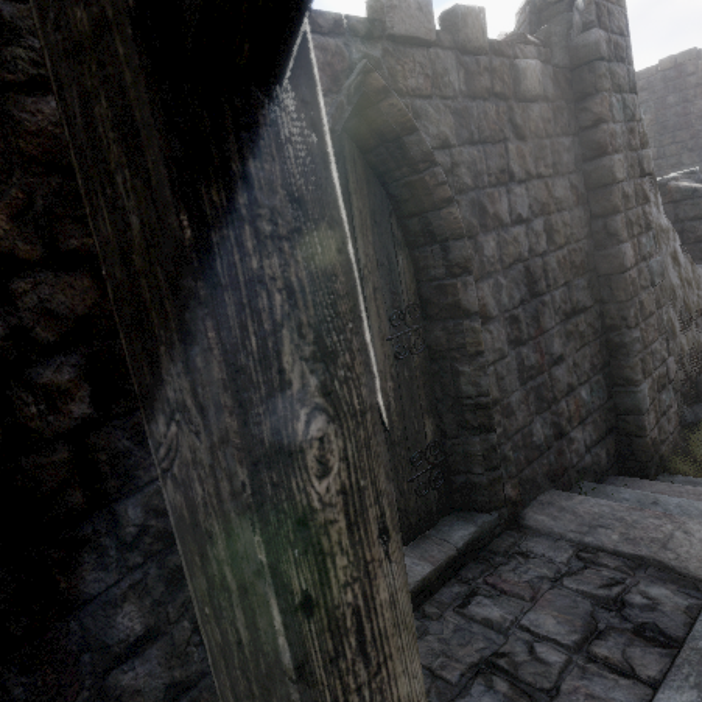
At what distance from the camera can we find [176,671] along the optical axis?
2.84 metres

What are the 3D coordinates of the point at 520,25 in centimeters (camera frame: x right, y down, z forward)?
(240, -465, 706)

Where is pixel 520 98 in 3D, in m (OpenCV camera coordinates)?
(1.75, -2.64, 5.21)

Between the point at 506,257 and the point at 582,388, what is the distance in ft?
7.09

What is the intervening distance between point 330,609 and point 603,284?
6.74 m

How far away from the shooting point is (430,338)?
4820mm

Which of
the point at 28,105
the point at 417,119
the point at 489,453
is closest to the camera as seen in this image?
the point at 28,105

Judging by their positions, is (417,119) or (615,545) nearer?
(417,119)

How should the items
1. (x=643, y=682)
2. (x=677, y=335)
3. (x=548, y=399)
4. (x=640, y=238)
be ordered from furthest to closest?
1. (x=677, y=335)
2. (x=640, y=238)
3. (x=548, y=399)
4. (x=643, y=682)

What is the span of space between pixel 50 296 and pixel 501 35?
18.4 feet

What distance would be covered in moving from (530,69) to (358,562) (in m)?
5.81

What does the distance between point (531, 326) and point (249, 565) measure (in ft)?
17.4

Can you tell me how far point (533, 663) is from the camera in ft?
12.2

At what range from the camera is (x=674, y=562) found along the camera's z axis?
14.4ft

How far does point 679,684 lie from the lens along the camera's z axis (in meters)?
3.39

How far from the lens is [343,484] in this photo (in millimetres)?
748

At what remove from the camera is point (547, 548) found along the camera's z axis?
15.9 feet

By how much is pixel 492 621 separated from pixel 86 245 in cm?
398

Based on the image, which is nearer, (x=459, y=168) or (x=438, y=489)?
(x=459, y=168)

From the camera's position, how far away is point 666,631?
383 centimetres

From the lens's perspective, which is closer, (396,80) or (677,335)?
(396,80)

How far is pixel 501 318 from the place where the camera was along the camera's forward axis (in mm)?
5117

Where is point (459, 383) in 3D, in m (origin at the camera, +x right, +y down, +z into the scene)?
(1.01, 0.29, 4.86)
